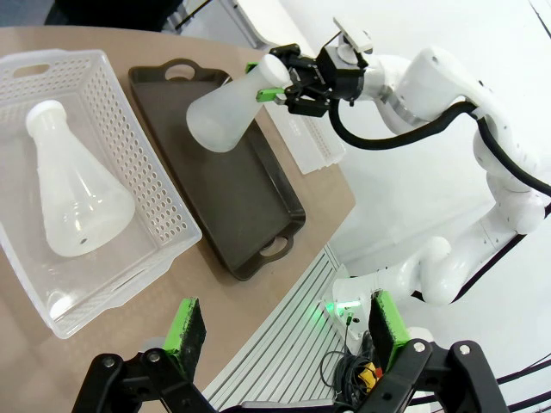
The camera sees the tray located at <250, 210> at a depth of 579 mm.
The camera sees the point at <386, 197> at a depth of 1681 mm.
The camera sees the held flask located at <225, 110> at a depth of 438 mm.
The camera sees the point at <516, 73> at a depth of 1089 mm.
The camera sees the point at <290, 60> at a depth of 450 mm.
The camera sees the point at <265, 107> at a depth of 790 mm.
